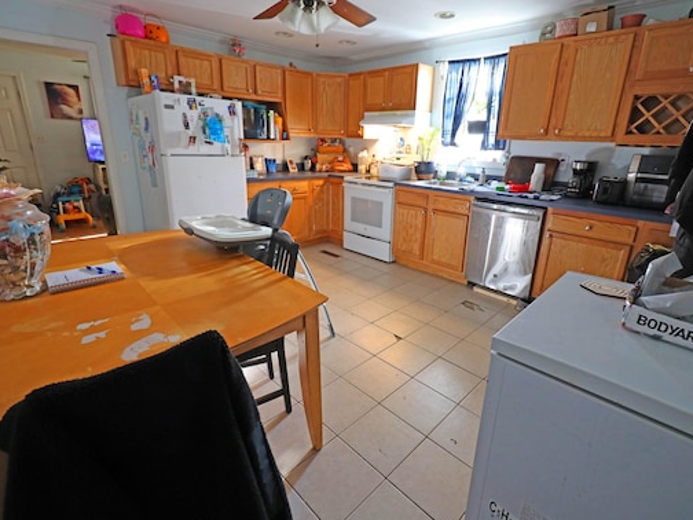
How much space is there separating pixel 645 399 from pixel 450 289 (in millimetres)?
2665

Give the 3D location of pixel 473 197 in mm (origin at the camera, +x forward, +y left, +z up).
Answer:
(3073, -1184, 583)

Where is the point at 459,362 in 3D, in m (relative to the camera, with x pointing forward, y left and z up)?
(2.20, -0.74, -0.66)

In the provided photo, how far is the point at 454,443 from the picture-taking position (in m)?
1.63

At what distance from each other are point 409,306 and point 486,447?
6.79 ft

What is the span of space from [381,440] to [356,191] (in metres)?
2.97

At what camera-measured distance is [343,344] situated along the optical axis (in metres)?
2.39

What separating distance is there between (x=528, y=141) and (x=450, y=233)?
119 centimetres

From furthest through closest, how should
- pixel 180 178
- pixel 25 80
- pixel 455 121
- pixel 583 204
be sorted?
pixel 25 80 → pixel 455 121 → pixel 180 178 → pixel 583 204

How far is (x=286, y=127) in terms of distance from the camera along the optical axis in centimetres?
431

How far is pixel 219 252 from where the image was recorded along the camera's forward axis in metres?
1.76

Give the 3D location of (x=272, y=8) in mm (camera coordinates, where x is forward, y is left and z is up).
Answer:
(2279, 496, 1719)

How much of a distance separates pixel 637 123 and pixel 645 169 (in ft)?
1.20

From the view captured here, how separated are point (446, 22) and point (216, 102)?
233cm

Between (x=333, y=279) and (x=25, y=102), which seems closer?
(x=333, y=279)

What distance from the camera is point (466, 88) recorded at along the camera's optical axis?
11.8 ft

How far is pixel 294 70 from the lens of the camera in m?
4.19

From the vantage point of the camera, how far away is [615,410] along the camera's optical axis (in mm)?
677

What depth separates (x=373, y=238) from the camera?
4.03m

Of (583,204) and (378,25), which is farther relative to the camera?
(378,25)

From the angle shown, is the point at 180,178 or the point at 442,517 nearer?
the point at 442,517

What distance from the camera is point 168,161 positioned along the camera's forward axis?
10.0ft

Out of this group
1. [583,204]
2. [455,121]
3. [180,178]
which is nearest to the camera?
[583,204]
